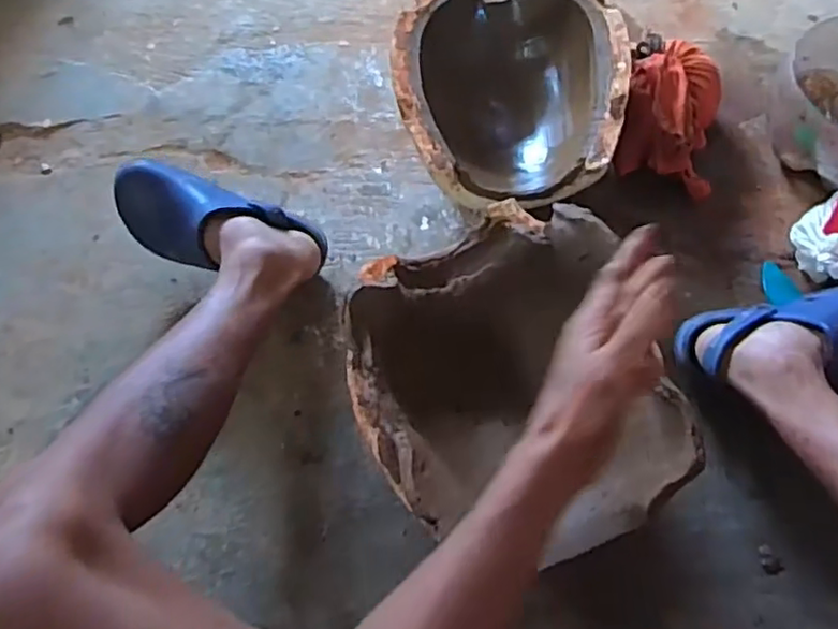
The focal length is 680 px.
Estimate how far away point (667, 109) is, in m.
0.871
